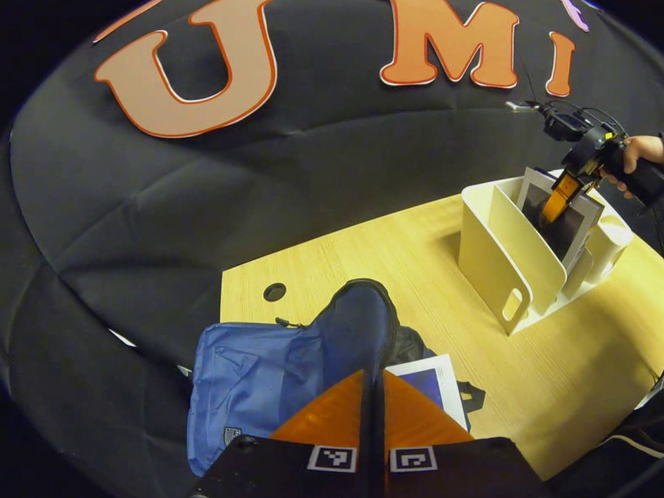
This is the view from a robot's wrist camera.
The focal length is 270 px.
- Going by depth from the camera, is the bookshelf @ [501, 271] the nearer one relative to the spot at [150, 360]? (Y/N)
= Y
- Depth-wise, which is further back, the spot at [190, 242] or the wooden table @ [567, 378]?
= spot at [190, 242]
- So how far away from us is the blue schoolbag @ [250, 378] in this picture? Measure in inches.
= 12.6
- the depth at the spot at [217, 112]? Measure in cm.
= 37.0
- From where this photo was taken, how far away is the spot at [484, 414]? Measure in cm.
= 28.2
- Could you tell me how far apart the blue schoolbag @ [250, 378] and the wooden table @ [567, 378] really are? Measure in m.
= 0.523
